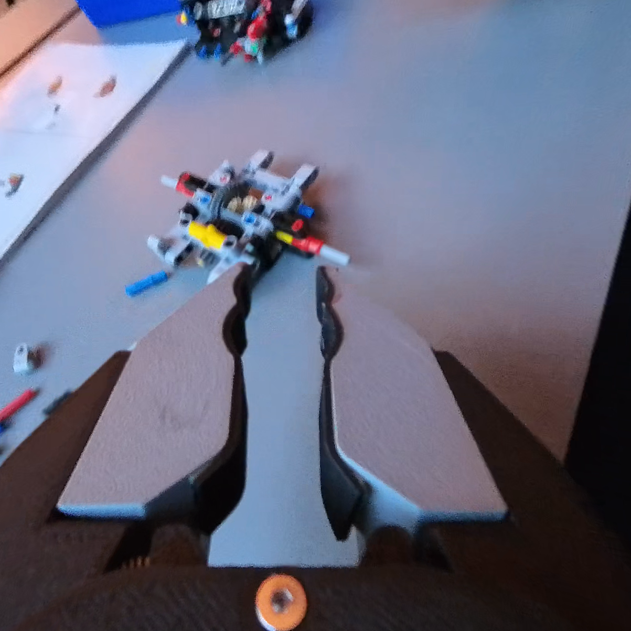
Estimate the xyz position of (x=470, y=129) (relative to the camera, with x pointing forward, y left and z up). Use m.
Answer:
(0.241, -0.085, 0.104)

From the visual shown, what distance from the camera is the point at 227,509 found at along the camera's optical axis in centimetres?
7.6

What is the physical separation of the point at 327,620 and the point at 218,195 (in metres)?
0.201

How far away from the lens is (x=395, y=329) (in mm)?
103

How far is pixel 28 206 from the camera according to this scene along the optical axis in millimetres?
288

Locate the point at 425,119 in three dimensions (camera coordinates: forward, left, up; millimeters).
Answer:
(254, -64, 117)

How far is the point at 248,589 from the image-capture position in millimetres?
51

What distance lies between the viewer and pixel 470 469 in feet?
0.236

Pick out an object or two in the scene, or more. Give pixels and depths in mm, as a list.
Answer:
- black brick assembly (245, 12): 323 mm
- grey table (463, 142): 237 mm
- flat grey brick assembly (243, 213): 216 mm

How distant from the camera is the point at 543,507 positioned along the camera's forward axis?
67mm

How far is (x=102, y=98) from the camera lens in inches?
13.68

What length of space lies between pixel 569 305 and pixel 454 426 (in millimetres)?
127

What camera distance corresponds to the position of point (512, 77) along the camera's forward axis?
256 mm
